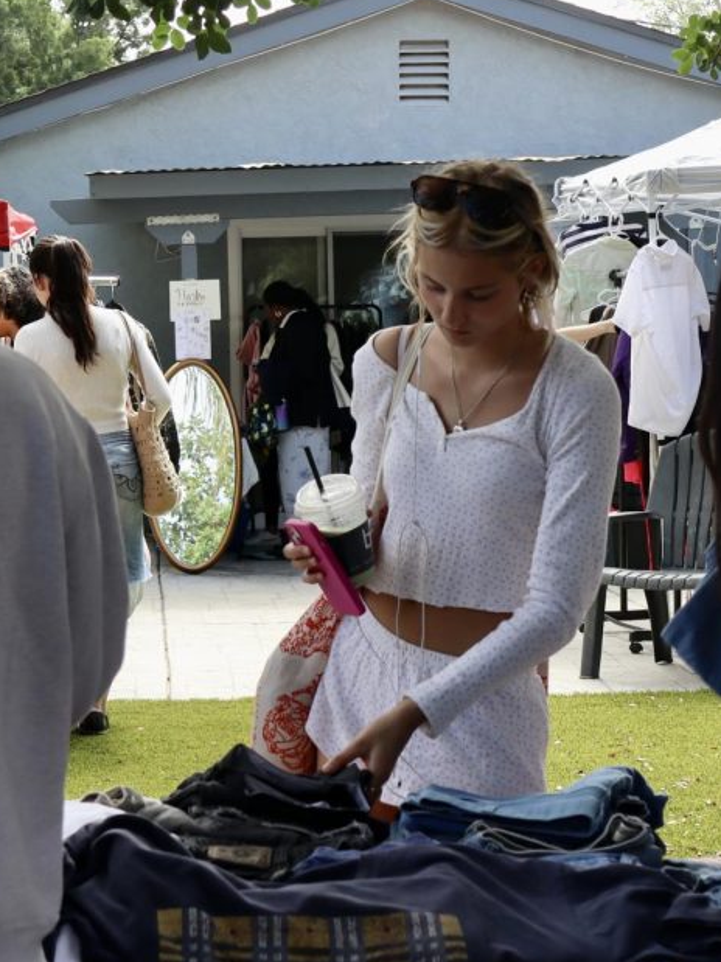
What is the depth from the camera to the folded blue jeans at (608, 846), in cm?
269.1
